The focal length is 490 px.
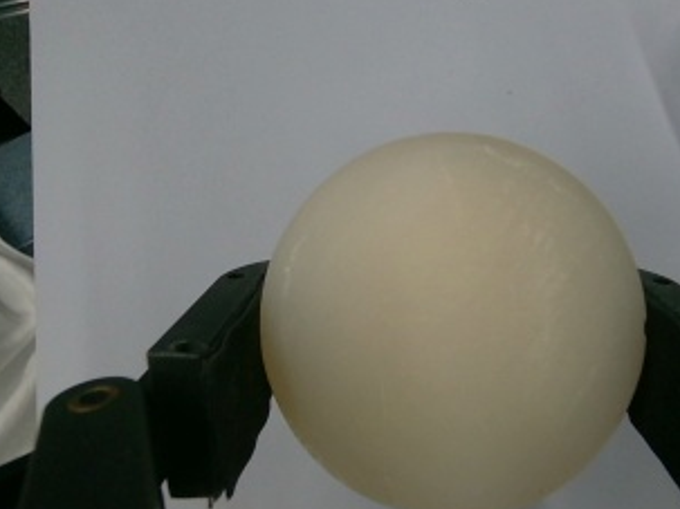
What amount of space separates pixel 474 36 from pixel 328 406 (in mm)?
152

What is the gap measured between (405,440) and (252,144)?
134 millimetres

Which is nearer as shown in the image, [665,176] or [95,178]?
[665,176]

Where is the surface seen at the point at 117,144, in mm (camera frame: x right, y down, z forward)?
(-82, -41, 190)

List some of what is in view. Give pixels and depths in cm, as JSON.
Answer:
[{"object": "round cream soap bar", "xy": [452, 324], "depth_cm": 6.8}]

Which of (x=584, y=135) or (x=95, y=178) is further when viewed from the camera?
(x=95, y=178)

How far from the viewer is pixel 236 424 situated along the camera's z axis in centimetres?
7.4

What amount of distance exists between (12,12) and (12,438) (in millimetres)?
1086

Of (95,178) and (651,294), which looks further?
(95,178)

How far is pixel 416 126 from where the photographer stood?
16.9 cm

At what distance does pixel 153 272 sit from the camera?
0.17 meters

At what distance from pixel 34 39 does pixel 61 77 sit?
0.02 meters

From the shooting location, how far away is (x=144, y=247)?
176mm

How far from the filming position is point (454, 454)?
69 mm

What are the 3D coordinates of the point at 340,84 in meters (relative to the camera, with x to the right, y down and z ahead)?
(0.000, -0.062, 0.179)

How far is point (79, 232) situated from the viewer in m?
0.18

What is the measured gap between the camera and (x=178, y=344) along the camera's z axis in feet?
0.23

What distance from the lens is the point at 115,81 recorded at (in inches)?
7.78
